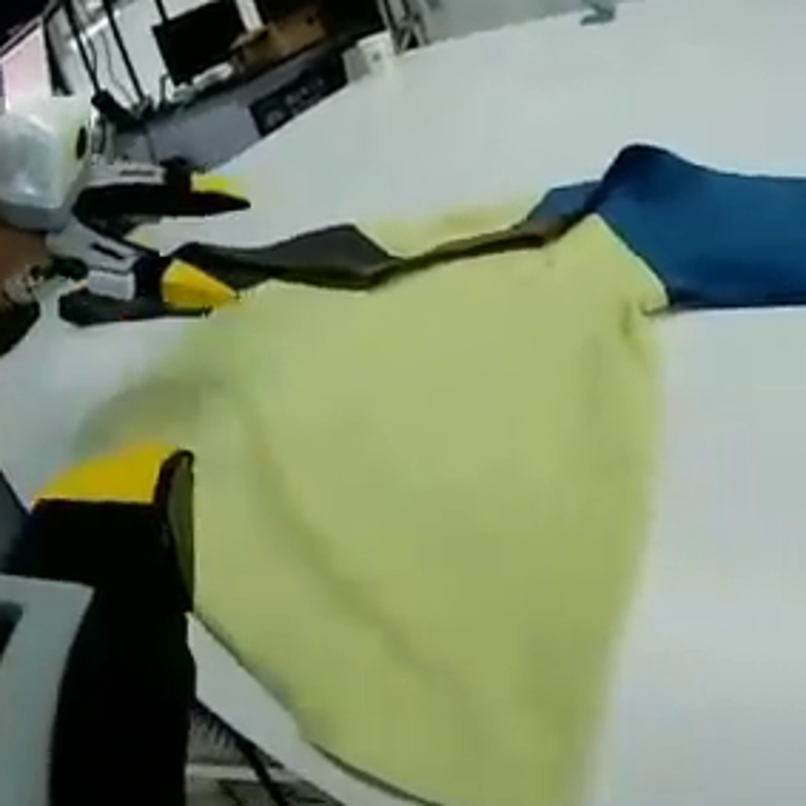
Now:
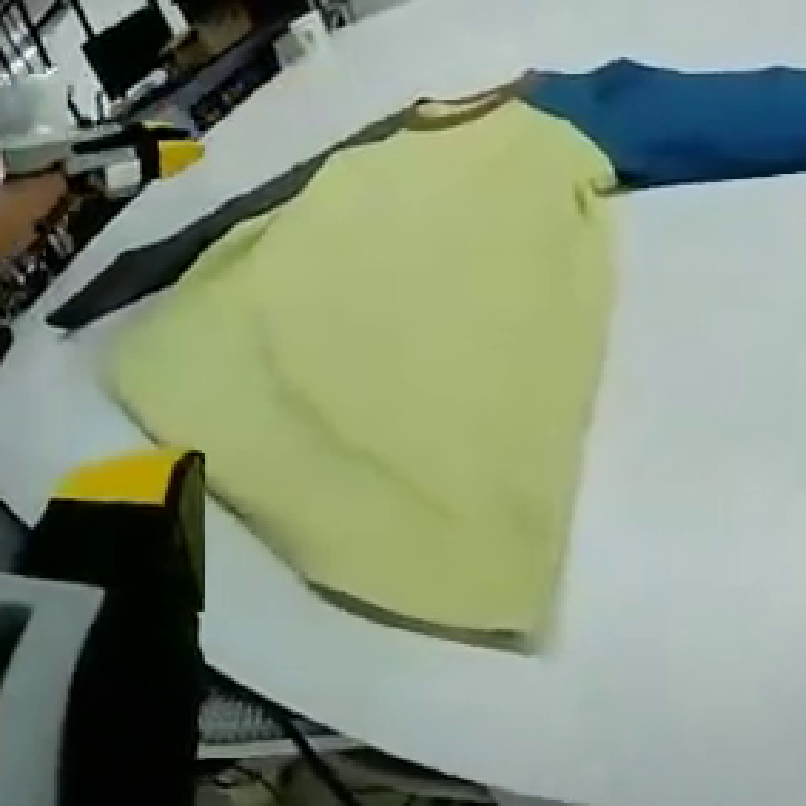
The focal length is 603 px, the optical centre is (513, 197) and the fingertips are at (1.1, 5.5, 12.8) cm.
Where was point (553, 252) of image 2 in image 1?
[589, 385]
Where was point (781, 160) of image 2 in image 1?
out of view
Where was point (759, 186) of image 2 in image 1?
out of view
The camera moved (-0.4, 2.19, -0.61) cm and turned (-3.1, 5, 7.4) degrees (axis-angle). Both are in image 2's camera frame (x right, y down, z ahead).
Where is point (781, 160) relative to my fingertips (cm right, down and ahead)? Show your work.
In image 1: out of view, so can't triangulate
Depth ~ 29.5 cm
Right of the camera ~ 14.1 cm
Down from the camera ~ -1.9 cm
Offset = (right, down, depth) - fingertips = (14.1, -1.9, 29.5) - (1.1, 5.5, 12.8) = (13.0, -7.4, 16.7) cm
Would closing now pinch that exact spot? no
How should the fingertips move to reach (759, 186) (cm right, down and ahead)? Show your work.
In image 1: out of view, so can't triangulate
Depth ~ 29.2 cm
Right of the camera ~ 12.6 cm
Down from the camera ~ -0.5 cm
Offset = (right, down, depth) - fingertips = (12.6, -0.5, 29.2) - (1.1, 5.5, 12.8) = (11.5, -6.0, 16.4) cm
Would closing now pinch that exact spot? no
